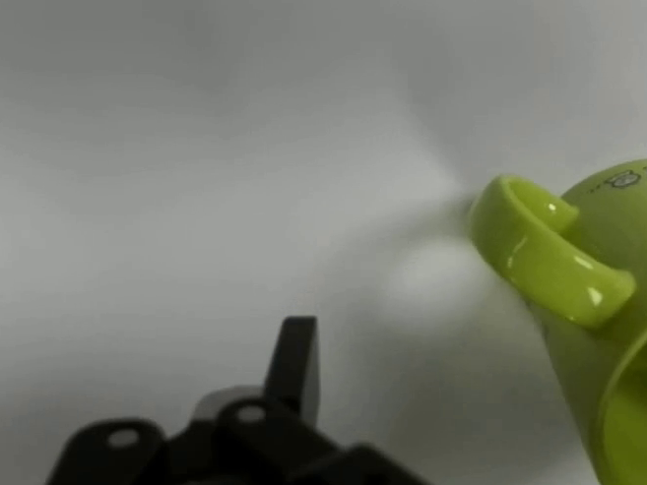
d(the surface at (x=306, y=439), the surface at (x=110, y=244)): 6.9 inches
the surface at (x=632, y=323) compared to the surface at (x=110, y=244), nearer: the surface at (x=632, y=323)
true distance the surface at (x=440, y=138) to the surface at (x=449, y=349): 3.3 inches
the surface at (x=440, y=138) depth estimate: 9.5 inches
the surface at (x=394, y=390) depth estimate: 11.1 inches
